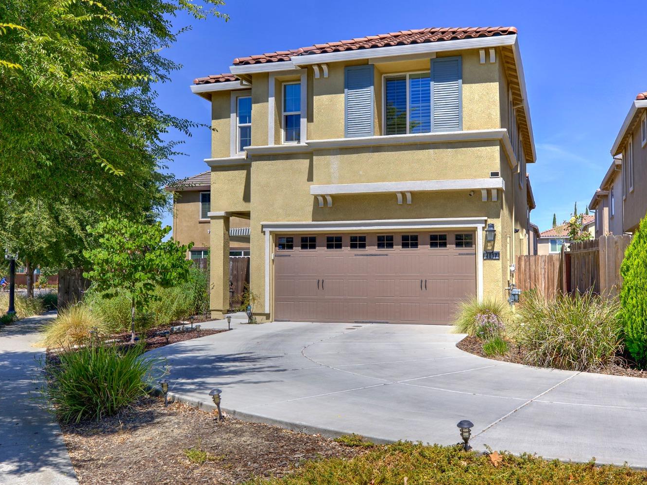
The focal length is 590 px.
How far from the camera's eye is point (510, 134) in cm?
1780

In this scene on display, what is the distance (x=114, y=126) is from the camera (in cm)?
871

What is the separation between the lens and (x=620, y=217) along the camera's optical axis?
83.7 feet

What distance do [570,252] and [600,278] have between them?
366 cm

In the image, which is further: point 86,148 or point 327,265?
point 327,265

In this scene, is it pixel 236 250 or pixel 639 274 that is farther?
pixel 236 250

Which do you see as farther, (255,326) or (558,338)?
(255,326)

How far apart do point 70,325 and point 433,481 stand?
10.8 metres

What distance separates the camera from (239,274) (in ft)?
65.9

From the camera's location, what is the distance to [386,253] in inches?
618

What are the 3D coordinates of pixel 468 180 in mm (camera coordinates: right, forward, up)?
(3585, 14556, 1542)

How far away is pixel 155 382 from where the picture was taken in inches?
313

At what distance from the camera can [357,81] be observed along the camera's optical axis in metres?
15.6

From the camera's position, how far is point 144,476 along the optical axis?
196 inches

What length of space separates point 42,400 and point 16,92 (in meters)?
4.11

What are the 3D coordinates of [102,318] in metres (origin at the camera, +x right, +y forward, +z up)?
(-5.50, 14.72, -1.89)

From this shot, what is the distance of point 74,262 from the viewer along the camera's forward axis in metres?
21.6

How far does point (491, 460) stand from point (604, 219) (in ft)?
108

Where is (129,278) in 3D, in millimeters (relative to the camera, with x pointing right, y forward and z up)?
(-3973, 12130, -738)

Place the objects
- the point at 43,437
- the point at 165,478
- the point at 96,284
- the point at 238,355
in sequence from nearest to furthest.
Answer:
the point at 165,478 < the point at 43,437 < the point at 238,355 < the point at 96,284

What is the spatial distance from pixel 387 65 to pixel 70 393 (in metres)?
11.7

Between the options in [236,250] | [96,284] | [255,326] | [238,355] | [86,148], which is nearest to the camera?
[86,148]

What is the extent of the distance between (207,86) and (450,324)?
10.1m
